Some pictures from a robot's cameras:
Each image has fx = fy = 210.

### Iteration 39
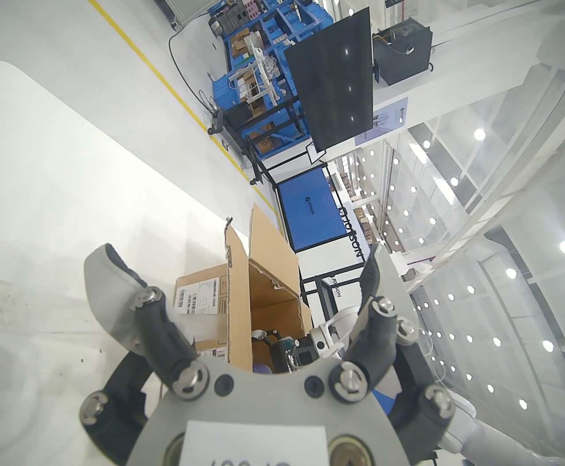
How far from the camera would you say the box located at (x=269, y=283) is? 0.47 m
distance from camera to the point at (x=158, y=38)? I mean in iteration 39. 1.94 m

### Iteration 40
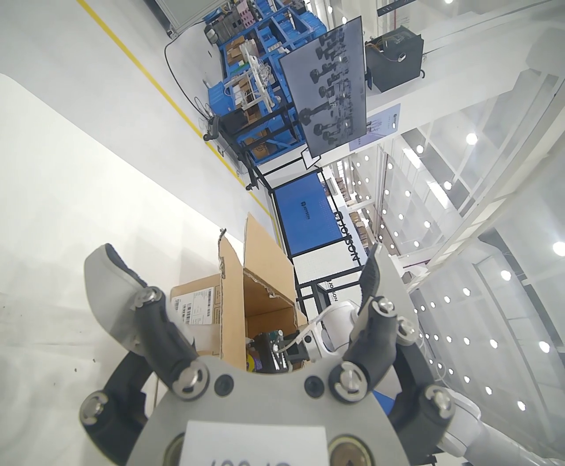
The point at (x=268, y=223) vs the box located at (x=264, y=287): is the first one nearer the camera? Nope
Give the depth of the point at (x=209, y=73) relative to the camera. 3.43 m
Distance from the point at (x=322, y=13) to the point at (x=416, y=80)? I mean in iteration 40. 3.81 m

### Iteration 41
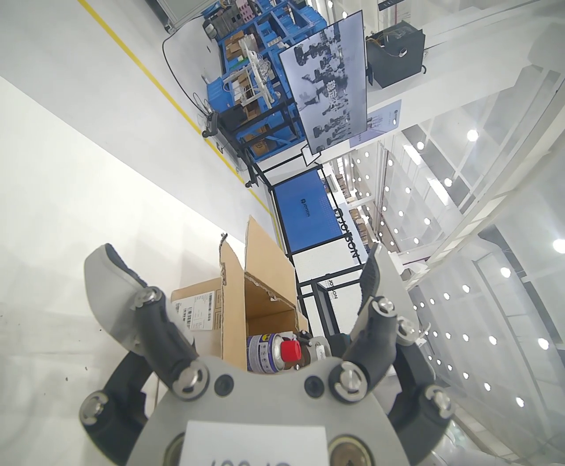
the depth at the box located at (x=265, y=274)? 0.43 m

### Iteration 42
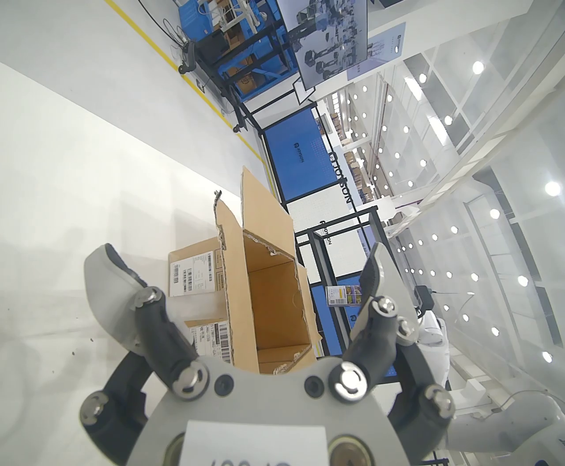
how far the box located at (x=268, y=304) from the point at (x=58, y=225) 0.46 m

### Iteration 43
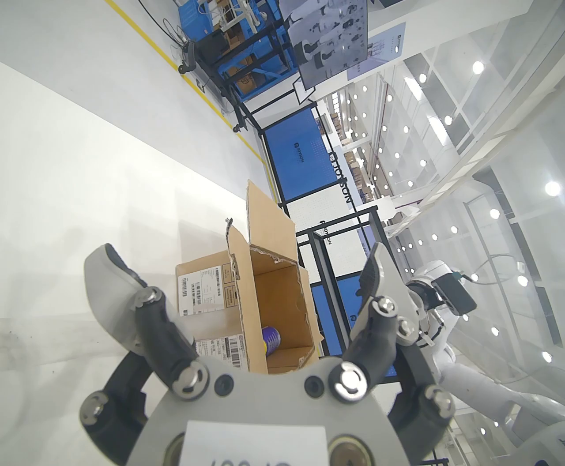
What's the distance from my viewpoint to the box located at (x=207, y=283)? 0.35 m
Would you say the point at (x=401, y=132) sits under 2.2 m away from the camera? Nope
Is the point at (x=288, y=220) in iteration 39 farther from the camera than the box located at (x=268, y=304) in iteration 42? Yep
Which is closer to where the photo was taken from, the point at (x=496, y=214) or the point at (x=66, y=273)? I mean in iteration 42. The point at (x=66, y=273)
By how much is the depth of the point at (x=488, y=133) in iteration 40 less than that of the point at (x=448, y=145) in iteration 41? 0.70 m
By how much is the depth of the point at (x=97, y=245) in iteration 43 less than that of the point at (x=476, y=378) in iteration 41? 5.36 m
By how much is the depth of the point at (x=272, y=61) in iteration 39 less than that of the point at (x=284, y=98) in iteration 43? 0.68 m
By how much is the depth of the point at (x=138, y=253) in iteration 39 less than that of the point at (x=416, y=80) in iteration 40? 2.69 m
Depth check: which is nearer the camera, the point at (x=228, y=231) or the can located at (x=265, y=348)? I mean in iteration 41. The can located at (x=265, y=348)
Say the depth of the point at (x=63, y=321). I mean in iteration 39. 0.23 m
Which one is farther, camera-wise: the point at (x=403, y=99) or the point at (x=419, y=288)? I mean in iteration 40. The point at (x=419, y=288)
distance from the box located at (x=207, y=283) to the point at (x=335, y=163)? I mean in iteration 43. 3.40 m
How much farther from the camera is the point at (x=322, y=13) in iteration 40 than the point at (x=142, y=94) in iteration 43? 3.50 m
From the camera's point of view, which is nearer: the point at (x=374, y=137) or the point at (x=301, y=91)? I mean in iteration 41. The point at (x=301, y=91)
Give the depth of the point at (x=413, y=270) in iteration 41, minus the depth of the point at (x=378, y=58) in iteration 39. 2.86 m
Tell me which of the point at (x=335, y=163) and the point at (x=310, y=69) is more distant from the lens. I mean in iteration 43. The point at (x=335, y=163)
